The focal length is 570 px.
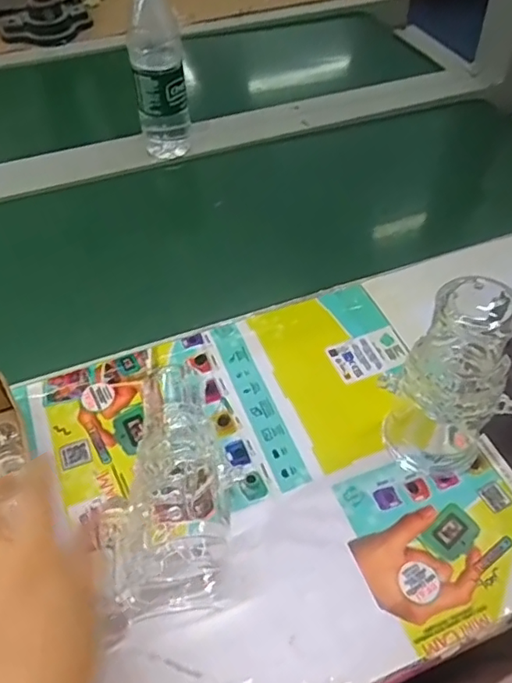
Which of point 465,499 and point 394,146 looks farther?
point 394,146

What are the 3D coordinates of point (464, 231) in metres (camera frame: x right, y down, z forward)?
(0.407, -0.214, 1.098)

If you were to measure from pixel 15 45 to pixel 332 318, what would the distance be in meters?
0.812

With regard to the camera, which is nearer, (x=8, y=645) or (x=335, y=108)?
(x=8, y=645)

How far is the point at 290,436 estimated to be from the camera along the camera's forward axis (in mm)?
496

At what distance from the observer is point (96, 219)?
0.809m

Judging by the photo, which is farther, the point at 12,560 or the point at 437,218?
the point at 437,218

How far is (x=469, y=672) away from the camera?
52.5 cm

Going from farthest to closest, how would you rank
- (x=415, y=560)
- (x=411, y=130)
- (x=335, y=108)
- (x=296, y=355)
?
(x=411, y=130) > (x=335, y=108) > (x=296, y=355) > (x=415, y=560)

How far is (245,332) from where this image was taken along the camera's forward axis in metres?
0.569

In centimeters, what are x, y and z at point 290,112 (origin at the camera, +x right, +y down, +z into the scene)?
(5.4, -35.5, 87.5)

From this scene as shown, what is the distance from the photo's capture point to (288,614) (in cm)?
41.0

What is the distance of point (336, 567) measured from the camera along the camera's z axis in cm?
42.6

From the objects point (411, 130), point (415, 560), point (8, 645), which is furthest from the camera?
point (411, 130)

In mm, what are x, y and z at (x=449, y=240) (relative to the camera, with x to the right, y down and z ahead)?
(393, -204, 1144)

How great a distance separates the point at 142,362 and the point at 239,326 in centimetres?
10.1

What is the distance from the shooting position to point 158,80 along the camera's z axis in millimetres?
687

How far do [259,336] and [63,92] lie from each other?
0.973 m

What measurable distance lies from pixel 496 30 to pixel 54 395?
846 mm

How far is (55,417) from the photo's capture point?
0.504 meters

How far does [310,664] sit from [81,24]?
3.550 ft

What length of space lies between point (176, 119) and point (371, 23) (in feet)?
2.393

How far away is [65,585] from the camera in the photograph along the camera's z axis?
0.286 metres
